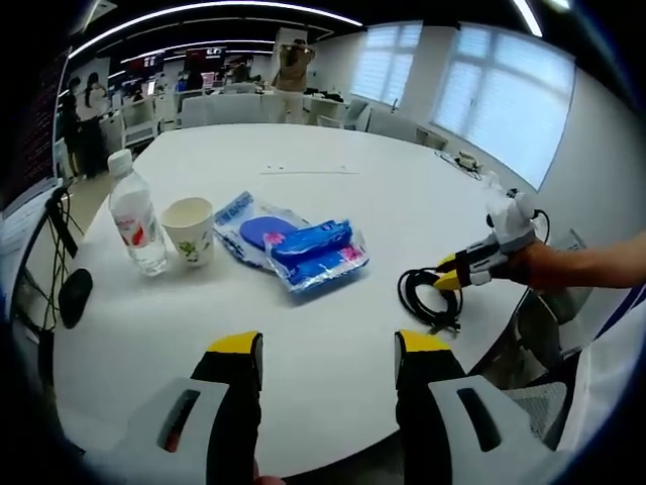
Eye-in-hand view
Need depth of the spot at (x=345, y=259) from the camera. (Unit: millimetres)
306
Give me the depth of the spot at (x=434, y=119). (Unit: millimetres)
2282
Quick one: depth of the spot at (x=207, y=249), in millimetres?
253
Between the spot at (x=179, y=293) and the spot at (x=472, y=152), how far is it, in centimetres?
279.2
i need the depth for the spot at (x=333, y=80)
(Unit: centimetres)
398.6
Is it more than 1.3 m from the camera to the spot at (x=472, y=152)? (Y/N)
Y
